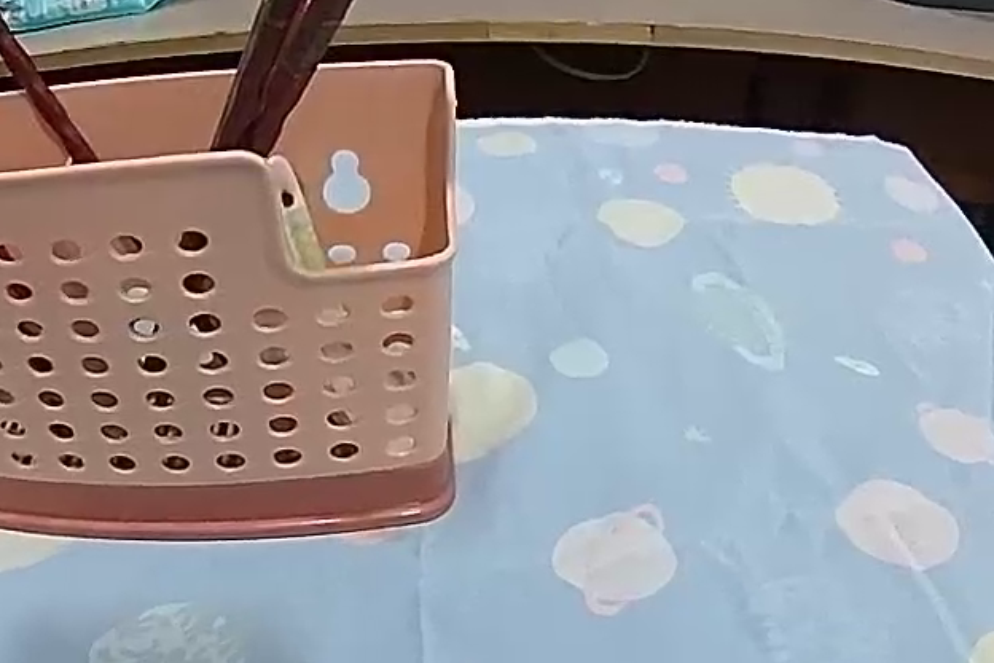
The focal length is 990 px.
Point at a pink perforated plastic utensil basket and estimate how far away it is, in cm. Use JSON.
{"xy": [133, 364], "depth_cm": 29.8}
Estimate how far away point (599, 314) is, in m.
0.42
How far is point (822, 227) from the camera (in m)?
0.47
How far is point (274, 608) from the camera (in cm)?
32.1
